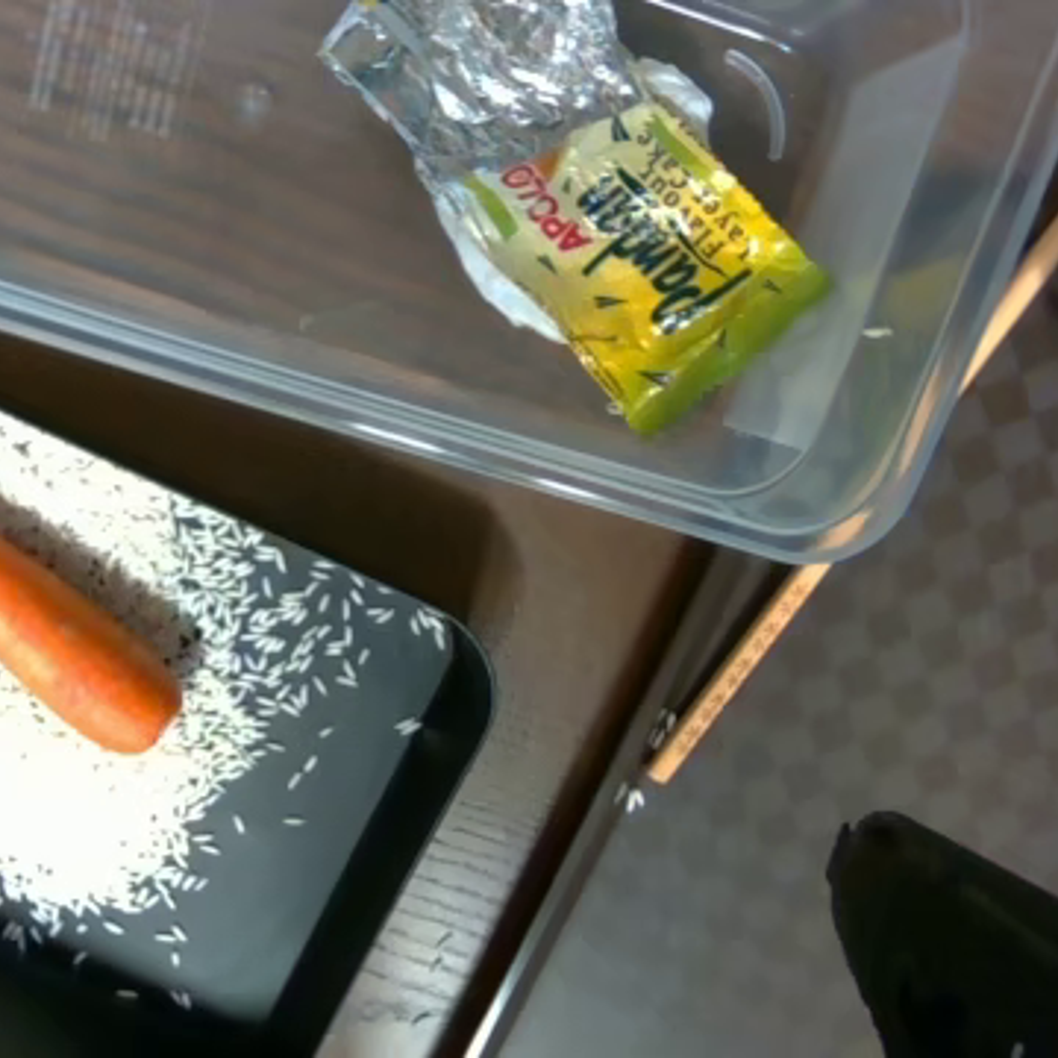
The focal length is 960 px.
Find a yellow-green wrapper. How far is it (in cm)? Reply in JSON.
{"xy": [624, 230], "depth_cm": 23.2}
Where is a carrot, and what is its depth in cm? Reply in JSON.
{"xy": [72, 650], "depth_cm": 26.1}
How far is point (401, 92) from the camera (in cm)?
21.9
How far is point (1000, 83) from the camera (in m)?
0.176
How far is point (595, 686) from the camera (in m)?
0.291
